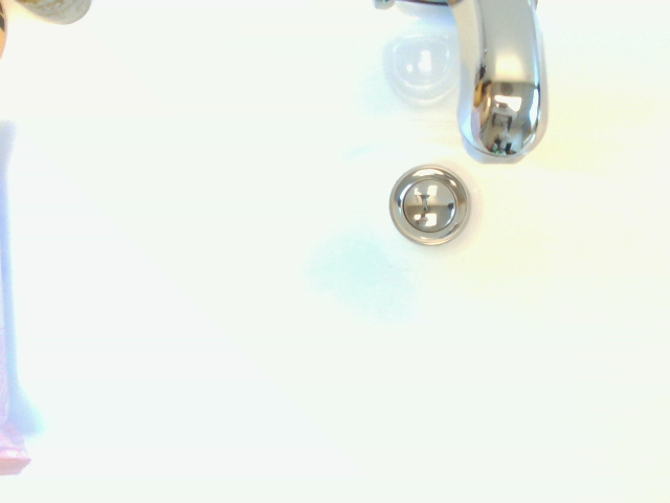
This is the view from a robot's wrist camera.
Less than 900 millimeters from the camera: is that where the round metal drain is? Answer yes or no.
yes

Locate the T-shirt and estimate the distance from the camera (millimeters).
I don't see the T-shirt anywhere in the frame.

